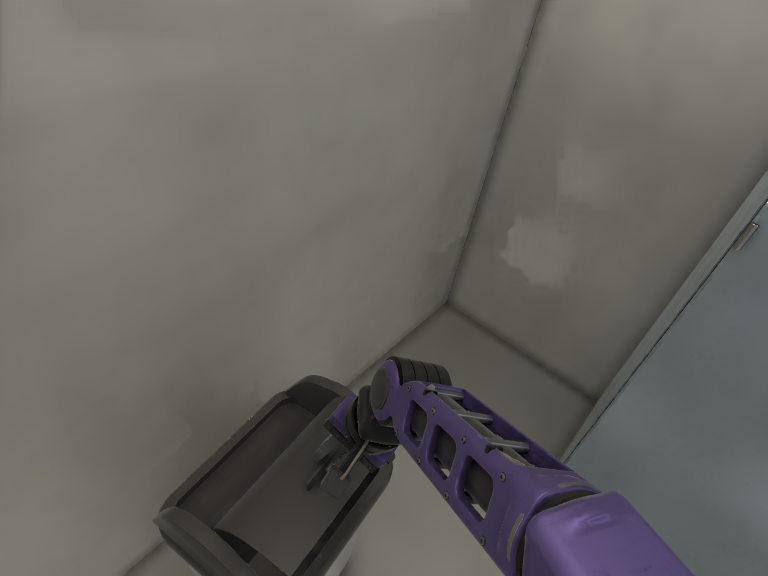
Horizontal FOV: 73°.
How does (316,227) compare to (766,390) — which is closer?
(766,390)

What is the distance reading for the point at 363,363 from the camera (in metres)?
1.469

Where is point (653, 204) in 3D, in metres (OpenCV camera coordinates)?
(0.612, -0.190, 1.172)

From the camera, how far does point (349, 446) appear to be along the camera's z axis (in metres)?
0.599

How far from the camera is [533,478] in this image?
0.298 meters

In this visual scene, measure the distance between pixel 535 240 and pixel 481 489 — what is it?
45.88 inches

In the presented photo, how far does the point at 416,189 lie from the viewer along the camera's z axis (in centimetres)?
114.7

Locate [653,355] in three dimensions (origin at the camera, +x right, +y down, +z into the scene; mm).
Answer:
(424, 106, 812)

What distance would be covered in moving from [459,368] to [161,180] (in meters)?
1.132

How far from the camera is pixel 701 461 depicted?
2.776ft

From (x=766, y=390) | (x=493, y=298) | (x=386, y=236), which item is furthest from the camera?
(x=493, y=298)

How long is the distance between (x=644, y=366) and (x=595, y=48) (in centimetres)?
69.2

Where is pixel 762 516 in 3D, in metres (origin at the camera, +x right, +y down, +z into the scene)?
(0.602, 0.363, 0.821)

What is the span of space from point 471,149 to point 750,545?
952mm

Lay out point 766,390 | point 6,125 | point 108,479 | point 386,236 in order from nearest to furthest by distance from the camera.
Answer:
1. point 6,125
2. point 766,390
3. point 108,479
4. point 386,236

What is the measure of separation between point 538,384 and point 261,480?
3.462 ft

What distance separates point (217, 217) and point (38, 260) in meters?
0.229

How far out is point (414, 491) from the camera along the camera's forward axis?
1265 millimetres

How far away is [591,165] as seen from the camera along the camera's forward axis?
1222mm

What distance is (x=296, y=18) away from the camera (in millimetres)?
645

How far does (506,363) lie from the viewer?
1605 millimetres

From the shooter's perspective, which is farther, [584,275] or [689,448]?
[584,275]

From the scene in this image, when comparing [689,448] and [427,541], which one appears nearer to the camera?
[689,448]
